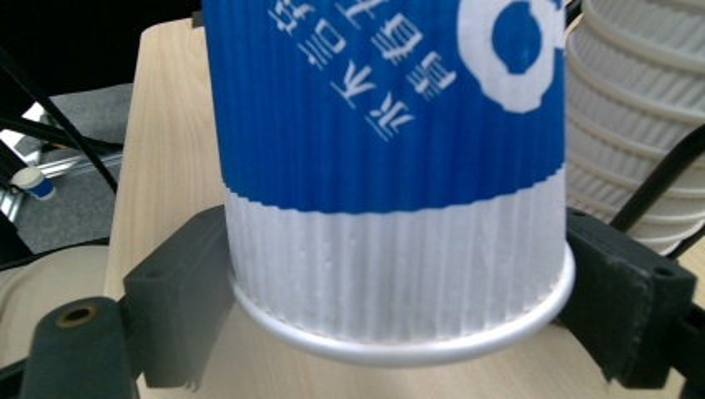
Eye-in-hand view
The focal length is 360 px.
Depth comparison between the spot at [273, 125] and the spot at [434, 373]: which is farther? The spot at [434, 373]
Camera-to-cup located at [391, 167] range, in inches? 2.0 in
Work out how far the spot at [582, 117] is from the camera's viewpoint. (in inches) 5.2 in
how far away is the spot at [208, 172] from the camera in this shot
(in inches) 10.9 in
